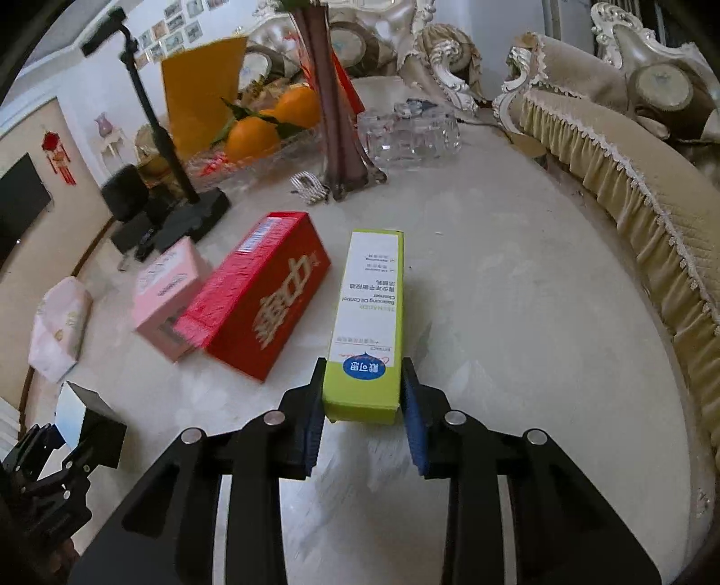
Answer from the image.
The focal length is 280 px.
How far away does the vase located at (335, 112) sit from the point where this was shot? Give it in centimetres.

Roughly 21.5 centimeters.

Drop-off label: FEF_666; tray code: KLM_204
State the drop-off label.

FEF_666

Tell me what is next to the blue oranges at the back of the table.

The oranges are orange, not blue; a tall vase is next to them.

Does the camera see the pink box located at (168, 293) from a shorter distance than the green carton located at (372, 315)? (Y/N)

N

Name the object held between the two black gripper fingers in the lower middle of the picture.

It is a narrow green and white box with a blue oval label.

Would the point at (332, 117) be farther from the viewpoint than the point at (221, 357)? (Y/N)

Y

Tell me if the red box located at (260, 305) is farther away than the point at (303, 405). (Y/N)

Y

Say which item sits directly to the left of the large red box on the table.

A smaller pink box.

